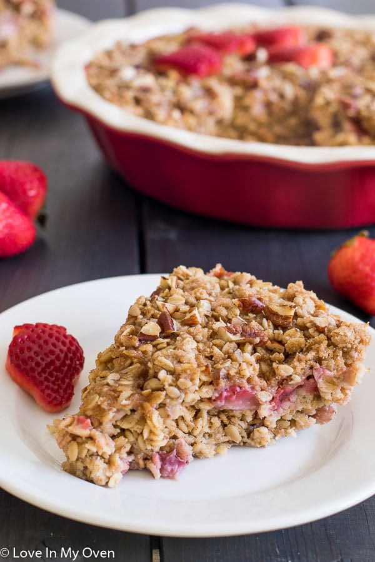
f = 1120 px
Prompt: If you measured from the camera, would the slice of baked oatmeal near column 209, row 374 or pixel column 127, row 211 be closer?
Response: The slice of baked oatmeal near column 209, row 374.

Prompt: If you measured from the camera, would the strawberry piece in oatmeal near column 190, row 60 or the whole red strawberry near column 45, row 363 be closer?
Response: The whole red strawberry.

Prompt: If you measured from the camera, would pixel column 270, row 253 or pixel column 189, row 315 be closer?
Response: Pixel column 189, row 315.

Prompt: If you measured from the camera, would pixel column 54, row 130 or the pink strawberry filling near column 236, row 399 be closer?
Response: The pink strawberry filling near column 236, row 399.

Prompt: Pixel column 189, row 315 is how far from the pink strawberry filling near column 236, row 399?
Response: Around 3.6 cm.

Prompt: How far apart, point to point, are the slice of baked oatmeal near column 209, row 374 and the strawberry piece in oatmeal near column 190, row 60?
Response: Around 26.2 cm.

